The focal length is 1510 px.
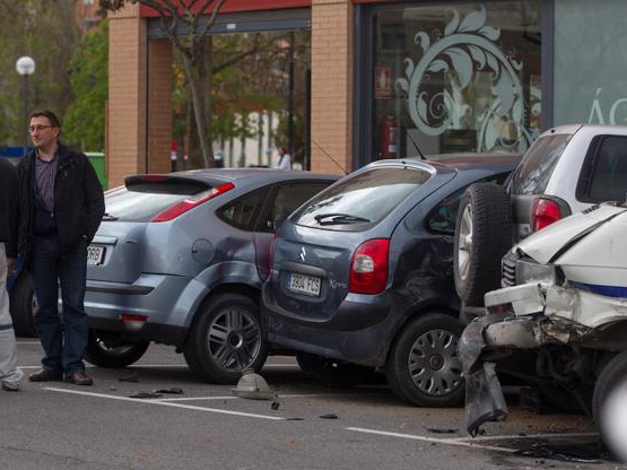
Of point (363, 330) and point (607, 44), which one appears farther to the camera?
point (607, 44)

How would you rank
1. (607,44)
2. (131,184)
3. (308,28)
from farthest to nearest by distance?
(308,28)
(607,44)
(131,184)

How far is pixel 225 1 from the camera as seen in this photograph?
1935 centimetres

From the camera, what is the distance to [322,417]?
9.24m

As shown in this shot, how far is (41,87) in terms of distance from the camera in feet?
185

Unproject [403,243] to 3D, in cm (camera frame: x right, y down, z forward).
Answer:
(57, 5, 956)

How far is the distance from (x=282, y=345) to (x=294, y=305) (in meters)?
0.29

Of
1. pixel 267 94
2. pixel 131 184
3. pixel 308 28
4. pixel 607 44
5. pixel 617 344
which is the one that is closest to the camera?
pixel 617 344

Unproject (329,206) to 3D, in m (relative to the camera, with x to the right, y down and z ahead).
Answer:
(0.11, -0.20, 10.23)

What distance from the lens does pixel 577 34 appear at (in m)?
17.2

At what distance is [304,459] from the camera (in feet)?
25.2

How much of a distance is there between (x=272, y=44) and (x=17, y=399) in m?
33.9

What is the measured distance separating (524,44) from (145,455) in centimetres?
1127

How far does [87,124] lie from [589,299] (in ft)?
134

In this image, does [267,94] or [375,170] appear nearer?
[375,170]

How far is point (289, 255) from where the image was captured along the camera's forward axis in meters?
10.2

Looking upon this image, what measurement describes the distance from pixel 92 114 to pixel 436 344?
37783mm

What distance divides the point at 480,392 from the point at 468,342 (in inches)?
11.5

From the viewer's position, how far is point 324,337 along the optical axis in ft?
31.9

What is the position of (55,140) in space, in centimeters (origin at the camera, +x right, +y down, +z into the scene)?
(-182, -67, 1068)

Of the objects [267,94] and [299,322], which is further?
[267,94]

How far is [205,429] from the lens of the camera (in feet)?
28.2

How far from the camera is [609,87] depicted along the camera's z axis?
16896 millimetres
